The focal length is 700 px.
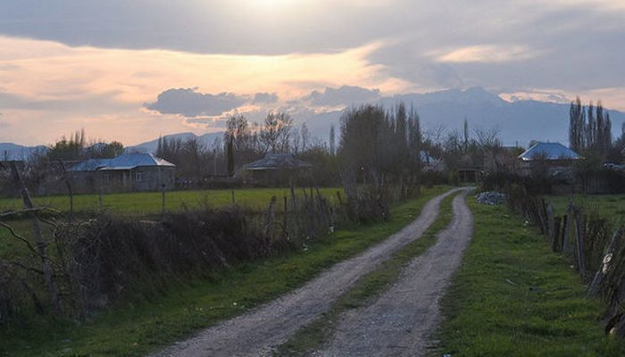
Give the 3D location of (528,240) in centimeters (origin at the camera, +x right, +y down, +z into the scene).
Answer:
(741, 213, 2409)

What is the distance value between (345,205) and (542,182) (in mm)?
41261

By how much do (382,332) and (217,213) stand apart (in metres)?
8.78

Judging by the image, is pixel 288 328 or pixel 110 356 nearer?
pixel 110 356

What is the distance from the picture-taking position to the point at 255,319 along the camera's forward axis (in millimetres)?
11414

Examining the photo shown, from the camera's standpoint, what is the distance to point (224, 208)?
18.9 metres

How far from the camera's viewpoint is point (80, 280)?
12.0 meters

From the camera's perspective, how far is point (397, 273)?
16453 mm

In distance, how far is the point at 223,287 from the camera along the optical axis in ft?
50.2

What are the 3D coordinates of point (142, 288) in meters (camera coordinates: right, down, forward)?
(-3.28, 2.13, 13.53)

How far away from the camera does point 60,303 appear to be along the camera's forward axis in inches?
446

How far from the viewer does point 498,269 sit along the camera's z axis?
1694cm

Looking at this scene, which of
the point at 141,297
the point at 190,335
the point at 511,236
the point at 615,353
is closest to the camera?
the point at 615,353

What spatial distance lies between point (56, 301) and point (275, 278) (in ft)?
18.2

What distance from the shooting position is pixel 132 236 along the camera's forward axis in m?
14.2

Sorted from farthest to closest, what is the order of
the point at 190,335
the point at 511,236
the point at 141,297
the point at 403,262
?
the point at 511,236, the point at 403,262, the point at 141,297, the point at 190,335

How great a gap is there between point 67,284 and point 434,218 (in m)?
25.3

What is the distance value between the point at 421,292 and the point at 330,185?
195ft

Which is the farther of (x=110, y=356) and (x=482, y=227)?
(x=482, y=227)

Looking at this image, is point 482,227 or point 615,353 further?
point 482,227

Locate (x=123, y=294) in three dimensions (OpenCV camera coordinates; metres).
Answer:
(-3.50, 2.14, 13.00)

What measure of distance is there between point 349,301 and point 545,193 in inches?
2238

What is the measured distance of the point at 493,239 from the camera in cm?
2405
